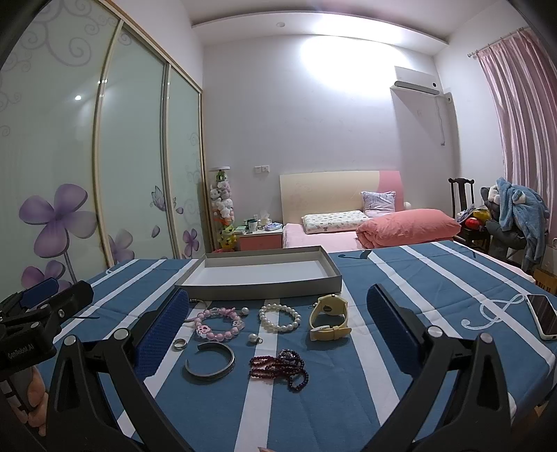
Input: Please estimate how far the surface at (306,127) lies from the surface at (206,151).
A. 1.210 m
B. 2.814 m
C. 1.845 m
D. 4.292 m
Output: A.
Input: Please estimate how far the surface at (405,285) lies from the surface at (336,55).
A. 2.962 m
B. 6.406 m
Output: A.
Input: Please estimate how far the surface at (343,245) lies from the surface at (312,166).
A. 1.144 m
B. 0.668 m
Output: A.
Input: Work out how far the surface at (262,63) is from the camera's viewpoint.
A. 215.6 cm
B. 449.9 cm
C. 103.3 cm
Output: A.
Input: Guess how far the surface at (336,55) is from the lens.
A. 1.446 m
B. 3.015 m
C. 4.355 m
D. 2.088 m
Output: D.
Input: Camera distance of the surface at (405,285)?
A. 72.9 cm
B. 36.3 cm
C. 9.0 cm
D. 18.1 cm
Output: B.
